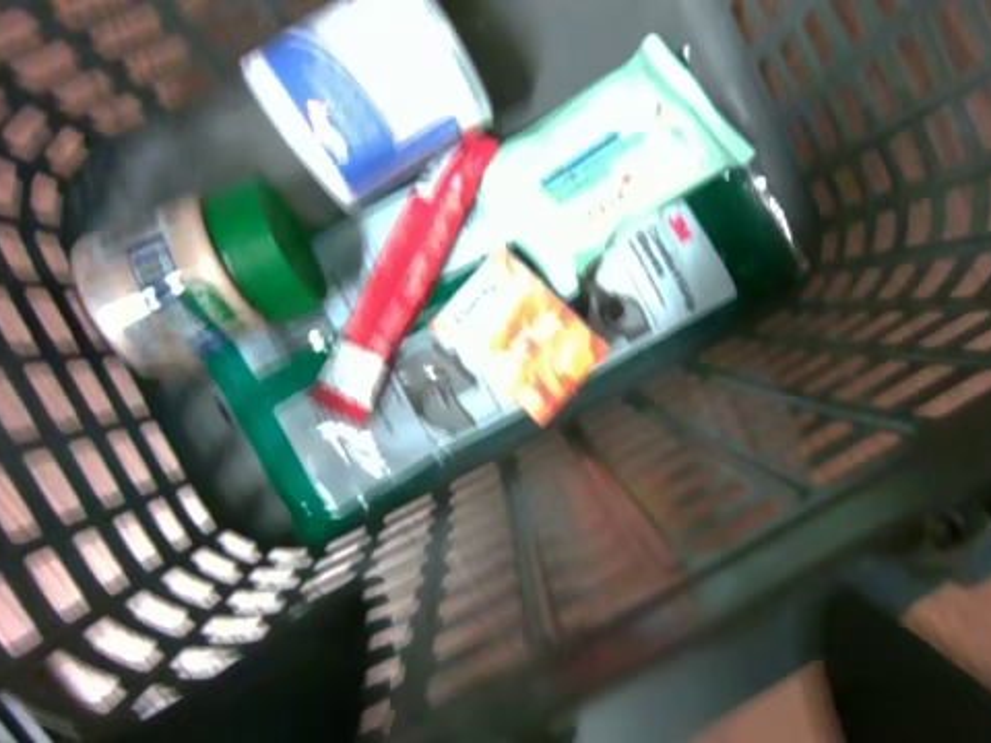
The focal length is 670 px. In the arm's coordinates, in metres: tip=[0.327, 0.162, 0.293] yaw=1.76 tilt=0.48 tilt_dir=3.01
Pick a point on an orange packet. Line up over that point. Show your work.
Orange packet: pixel (529, 339)
Where the gripper would land: (508, 435)
Offset right in the picture ~ 0.008 m
Offset up in the picture ~ 0.049 m
Picture right, in the arm's axes = (cos(yaw), sin(yaw)) = (cos(1.76), sin(1.76)) = (-0.188, 0.982)
Picture up, in the arm's axes = (-sin(yaw), cos(yaw)) = (-0.982, -0.188)
Move = offset right * picture right + offset up * picture up = 0.008 * (-0.188, 0.982) + 0.049 * (-0.982, -0.188) = (-0.050, -0.001) m
New position = tip + move = (0.327, 0.162) + (-0.050, -0.001) = (0.277, 0.161) m
Distance to move = sqrt((-0.050)**2 + (-0.001)**2) = 0.050 m
Lined up already (within 0.02 m)? 0.050 >= 0.02, so no
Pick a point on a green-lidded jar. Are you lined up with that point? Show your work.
Green-lidded jar: pixel (199, 261)
Where the gripper would land: (508, 435)
Offset right in the picture ~ -0.132 m
Offset up in the picture ~ 0.078 m
Picture right, in the arm's axes = (cos(yaw), sin(yaw)) = (cos(1.76), sin(1.76)) = (-0.188, 0.982)
Picture up, in the arm's axes = (-sin(yaw), cos(yaw)) = (-0.982, -0.188)
Move = offset right * picture right + offset up * picture up = -0.132 * (-0.188, 0.982) + 0.078 * (-0.982, -0.188) = (-0.052, -0.144) m
New position = tip + move = (0.327, 0.162) + (-0.052, -0.144) = (0.275, 0.018) m
Distance to move = sqrt((-0.052)**2 + (-0.144)**2) = 0.153 m
Lined up (within 0.02 m)? 0.153 >= 0.02, so no
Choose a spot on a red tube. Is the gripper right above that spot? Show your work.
Red tube: pixel (407, 269)
Where the gripper would land: (508, 435)
Offset right in the picture ~ -0.051 m
Offset up in the picture ~ 0.084 m
Picture right, in the arm's axes = (cos(yaw), sin(yaw)) = (cos(1.76), sin(1.76)) = (-0.188, 0.982)
Picture up, in the arm's axes = (-sin(yaw), cos(yaw)) = (-0.982, -0.188)
Move = offset right * picture right + offset up * picture up = -0.051 * (-0.188, 0.982) + 0.084 * (-0.982, -0.188) = (-0.073, -0.066) m
New position = tip + move = (0.327, 0.162) + (-0.073, -0.066) = (0.254, 0.096) m
Distance to move = sqrt((-0.073)**2 + (-0.066)**2) = 0.098 m
Lined up (within 0.02 m)? 0.098 >= 0.02, so no
